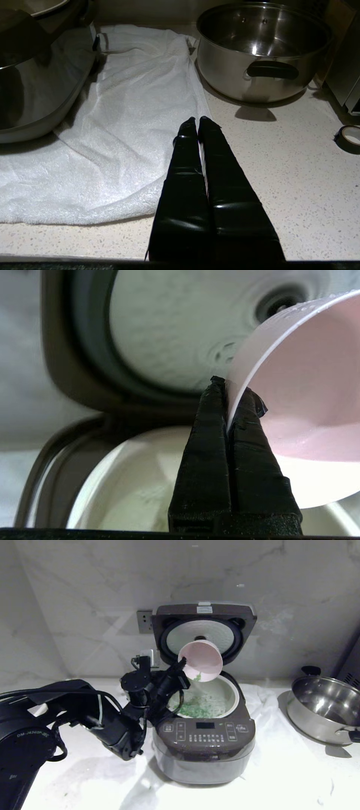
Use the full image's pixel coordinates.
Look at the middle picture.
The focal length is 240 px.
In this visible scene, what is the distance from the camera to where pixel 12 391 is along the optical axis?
0.32 metres

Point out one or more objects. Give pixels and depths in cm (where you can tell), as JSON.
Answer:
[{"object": "bowl", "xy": [335, 393], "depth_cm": 16.1}, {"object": "lid", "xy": [73, 364]}]

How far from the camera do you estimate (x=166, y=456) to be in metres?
0.25

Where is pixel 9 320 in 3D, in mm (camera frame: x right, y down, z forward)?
(-180, -89, 273)

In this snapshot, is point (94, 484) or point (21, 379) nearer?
point (94, 484)

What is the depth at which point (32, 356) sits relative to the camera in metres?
0.30

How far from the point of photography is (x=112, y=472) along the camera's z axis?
202 millimetres

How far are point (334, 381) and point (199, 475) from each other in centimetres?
13.2

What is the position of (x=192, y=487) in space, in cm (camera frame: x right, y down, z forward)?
(0.4, 2.6, 7.5)

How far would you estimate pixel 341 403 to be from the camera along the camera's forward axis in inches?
6.39

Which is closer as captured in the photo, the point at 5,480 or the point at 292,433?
the point at 292,433

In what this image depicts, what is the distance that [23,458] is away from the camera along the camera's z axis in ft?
1.18

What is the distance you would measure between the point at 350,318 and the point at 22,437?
1.306 ft

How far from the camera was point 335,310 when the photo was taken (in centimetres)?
12.8

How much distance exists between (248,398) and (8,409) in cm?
33.2

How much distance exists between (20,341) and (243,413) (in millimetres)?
288

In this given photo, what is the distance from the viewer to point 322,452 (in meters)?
0.16

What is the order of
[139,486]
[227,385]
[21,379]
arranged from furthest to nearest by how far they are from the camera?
[21,379]
[139,486]
[227,385]
